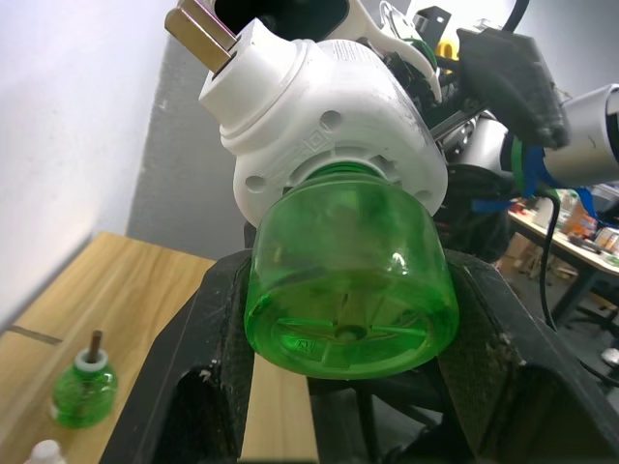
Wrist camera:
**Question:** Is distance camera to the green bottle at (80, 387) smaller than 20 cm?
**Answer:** No.

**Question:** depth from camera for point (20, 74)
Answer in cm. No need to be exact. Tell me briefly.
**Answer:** From the viewpoint of this photo, point (20, 74) is 30 cm away.

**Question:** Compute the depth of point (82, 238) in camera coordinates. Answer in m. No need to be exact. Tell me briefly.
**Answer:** The z-distance from the camera to point (82, 238) is 0.52 m.

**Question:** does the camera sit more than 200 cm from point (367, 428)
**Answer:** No.

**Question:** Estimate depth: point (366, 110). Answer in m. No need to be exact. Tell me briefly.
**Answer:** The distance from the camera to point (366, 110) is 0.09 m.

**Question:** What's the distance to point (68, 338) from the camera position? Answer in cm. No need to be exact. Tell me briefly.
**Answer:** Measured from the camera, point (68, 338) is 36 cm away.

